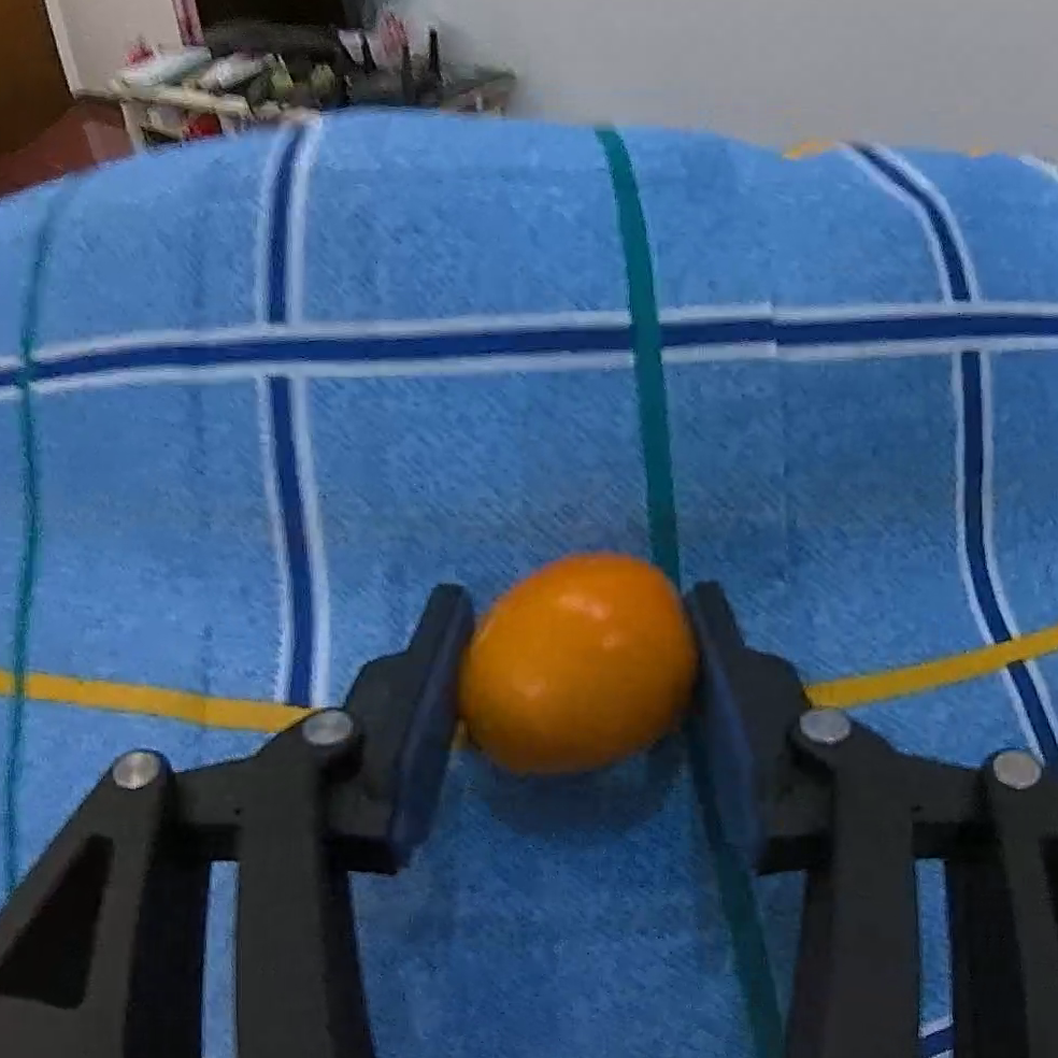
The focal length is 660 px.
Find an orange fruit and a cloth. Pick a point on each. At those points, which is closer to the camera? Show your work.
Orange fruit: pixel (580, 669), depth ~ 9.1 cm
Cloth: pixel (323, 373), depth ~ 13.1 cm
Comparison: 9.1 < 13.1
Answer: orange fruit
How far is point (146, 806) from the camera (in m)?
0.058
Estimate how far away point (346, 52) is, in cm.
119.1
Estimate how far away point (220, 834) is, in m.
0.063
